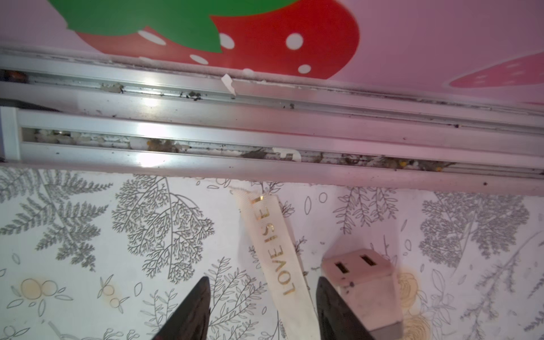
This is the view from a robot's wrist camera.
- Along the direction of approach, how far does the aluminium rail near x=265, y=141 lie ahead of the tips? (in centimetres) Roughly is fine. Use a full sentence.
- For the fingertips to be even with the aluminium rail near x=265, y=141, the arm must advance 7 centimetres.
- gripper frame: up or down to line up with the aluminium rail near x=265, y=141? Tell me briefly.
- The gripper should go up.
